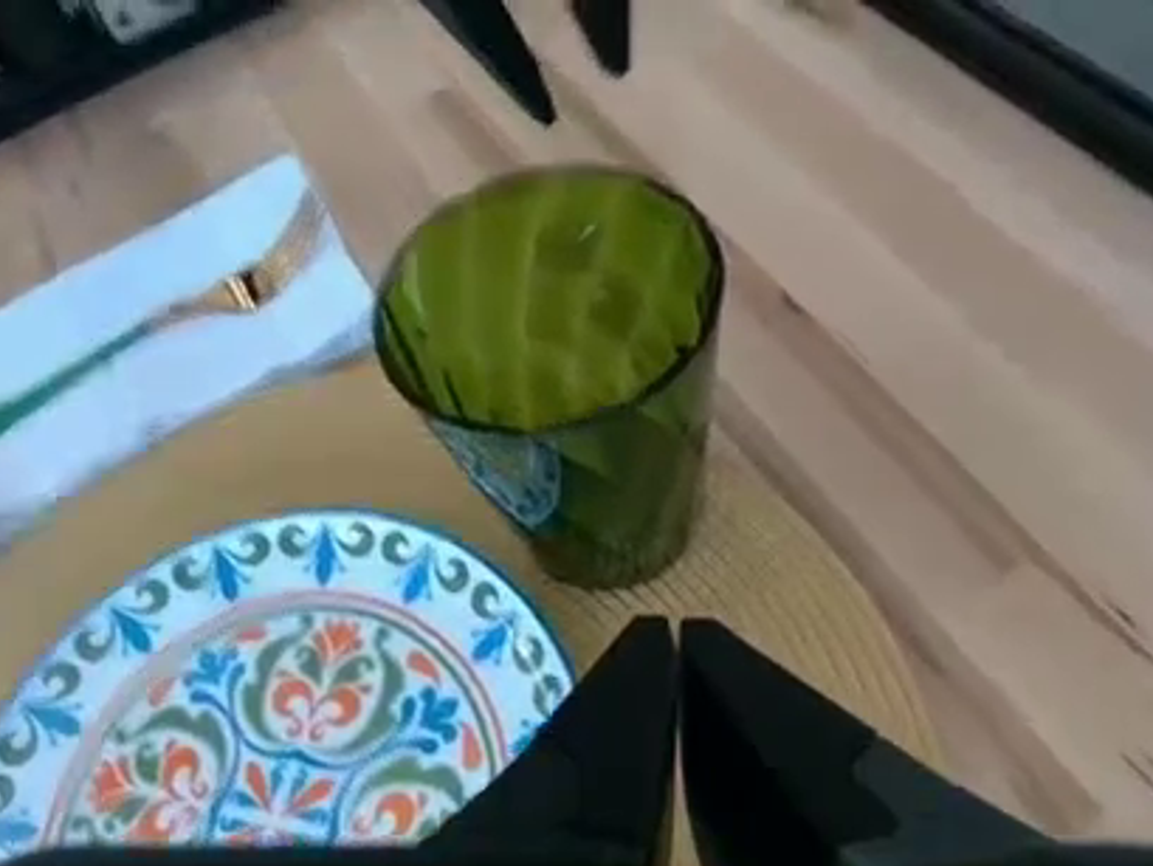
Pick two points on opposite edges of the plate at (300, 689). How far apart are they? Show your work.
Physical size ≈ 19.2 cm
Opposite edges: (2, 715), (565, 654)
Size in pixels = √((565 - 2)² + (715 - 654)²) = 566 px
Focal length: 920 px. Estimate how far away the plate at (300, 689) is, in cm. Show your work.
Distance = focal length × physical size / size in pixels = 920 × 19.2 / 566 = 31.2 cm
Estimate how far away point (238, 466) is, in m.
0.358
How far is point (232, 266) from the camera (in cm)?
40.7
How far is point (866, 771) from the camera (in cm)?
6.7
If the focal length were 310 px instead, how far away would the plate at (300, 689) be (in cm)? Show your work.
Distance = focal length × physical size / size in pixels = 310 × 19.2 / 566 = 10.5 cm
